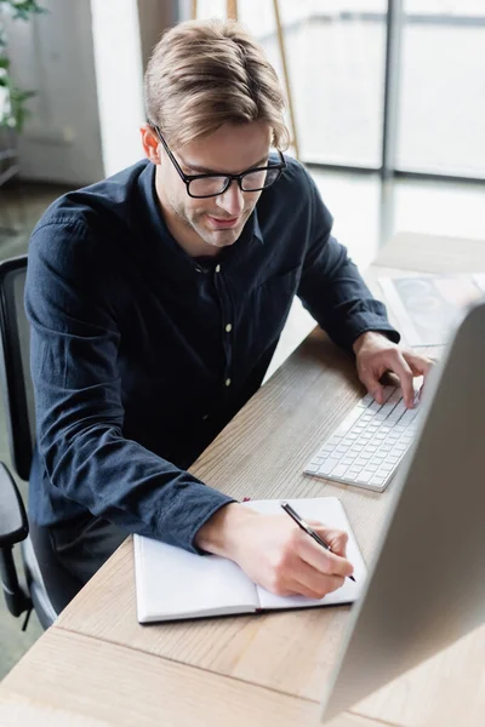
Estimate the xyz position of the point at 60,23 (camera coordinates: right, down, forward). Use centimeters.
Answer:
(-89, -166, 428)

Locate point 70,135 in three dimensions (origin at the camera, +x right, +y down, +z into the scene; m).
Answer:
(-0.89, -1.19, 4.54)

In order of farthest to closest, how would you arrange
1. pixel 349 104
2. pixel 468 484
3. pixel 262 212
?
pixel 349 104 > pixel 262 212 > pixel 468 484

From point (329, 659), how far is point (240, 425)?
0.48 m

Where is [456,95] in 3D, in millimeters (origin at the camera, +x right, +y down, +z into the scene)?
(1245, -1562, 5090)

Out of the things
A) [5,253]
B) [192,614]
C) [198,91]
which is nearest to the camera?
[192,614]

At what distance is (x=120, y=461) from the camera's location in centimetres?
112

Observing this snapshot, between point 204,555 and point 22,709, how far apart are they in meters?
0.28

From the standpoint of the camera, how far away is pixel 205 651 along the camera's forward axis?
0.91m

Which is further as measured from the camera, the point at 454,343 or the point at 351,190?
the point at 351,190

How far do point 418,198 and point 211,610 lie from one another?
3768 mm

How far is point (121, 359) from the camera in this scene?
4.54 feet

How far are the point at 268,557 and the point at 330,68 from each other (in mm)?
4415

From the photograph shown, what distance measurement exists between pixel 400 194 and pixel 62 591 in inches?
140

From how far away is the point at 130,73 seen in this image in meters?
4.27

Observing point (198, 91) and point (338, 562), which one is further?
point (198, 91)

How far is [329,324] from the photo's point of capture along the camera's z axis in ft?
5.29

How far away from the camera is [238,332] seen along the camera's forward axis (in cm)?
151

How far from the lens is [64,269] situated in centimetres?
126

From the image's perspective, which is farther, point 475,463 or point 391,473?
point 391,473

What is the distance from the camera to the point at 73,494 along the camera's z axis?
1.16m

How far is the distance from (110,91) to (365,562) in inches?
148

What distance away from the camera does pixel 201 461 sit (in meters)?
1.23
